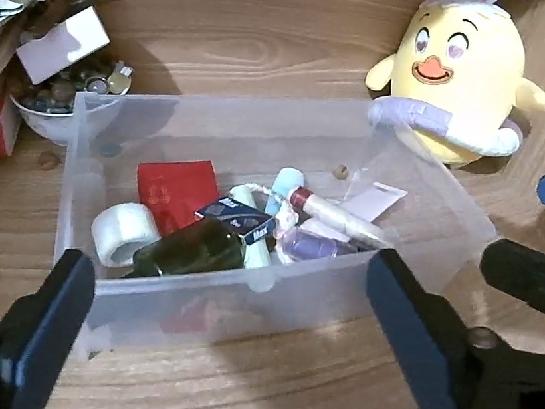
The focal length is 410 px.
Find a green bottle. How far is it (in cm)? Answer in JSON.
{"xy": [203, 246], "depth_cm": 22.1}
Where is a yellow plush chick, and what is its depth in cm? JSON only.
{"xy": [454, 69], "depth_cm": 34.3}
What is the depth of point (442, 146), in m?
0.361
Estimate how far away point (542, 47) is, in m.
0.343
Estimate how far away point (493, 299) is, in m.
0.266
